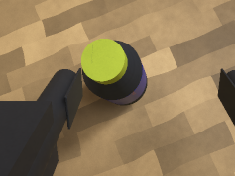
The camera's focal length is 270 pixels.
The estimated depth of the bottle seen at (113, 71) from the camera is 177 millimetres.
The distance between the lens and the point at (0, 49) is 304 millimetres.
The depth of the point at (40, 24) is 300 millimetres.
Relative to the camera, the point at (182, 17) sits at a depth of 272 millimetres.
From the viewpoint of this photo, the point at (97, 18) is 289 millimetres away.
